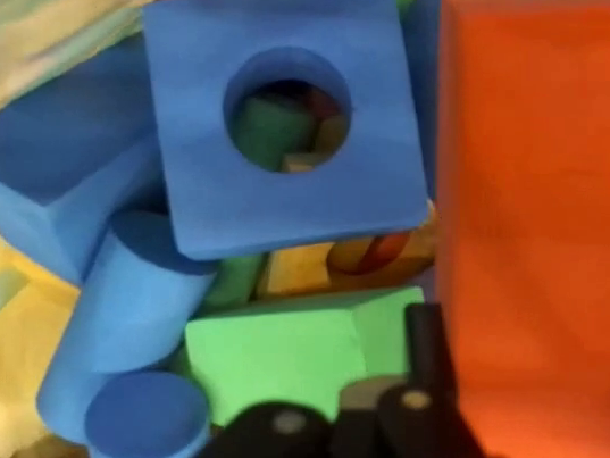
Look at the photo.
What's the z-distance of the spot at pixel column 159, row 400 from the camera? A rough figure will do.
It's 0.29 m away.
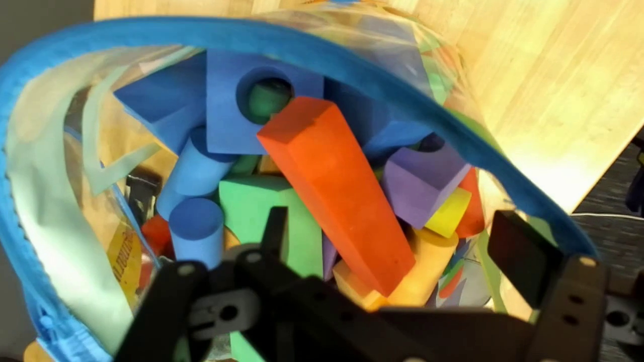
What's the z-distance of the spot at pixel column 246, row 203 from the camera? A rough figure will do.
It's 0.26 m away.
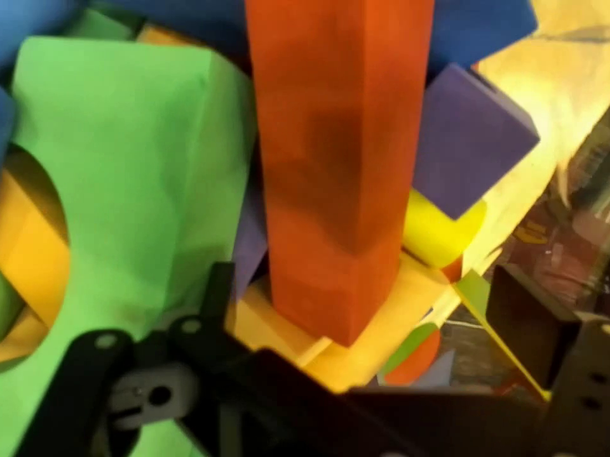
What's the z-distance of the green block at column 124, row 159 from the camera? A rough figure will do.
It's 0.13 m away.
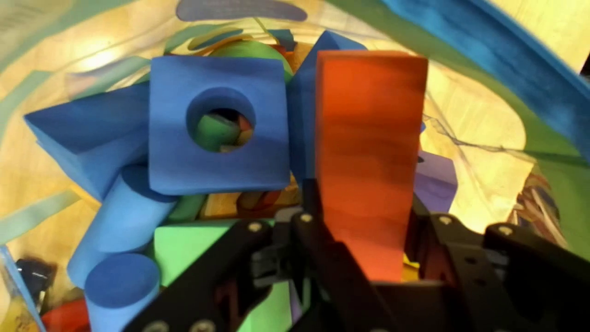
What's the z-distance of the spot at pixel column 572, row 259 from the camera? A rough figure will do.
It's 0.10 m away.
